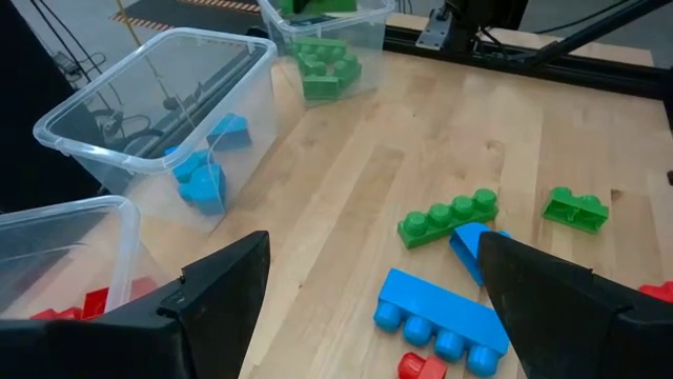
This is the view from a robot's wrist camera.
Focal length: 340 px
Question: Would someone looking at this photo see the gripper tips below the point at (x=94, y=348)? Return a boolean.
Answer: false

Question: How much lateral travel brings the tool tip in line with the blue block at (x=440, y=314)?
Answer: right: 9.0 centimetres

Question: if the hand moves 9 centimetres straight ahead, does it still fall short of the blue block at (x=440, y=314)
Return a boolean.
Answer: true

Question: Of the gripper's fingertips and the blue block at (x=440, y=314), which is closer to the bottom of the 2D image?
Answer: the blue block at (x=440, y=314)

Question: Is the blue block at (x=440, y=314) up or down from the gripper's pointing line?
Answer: down

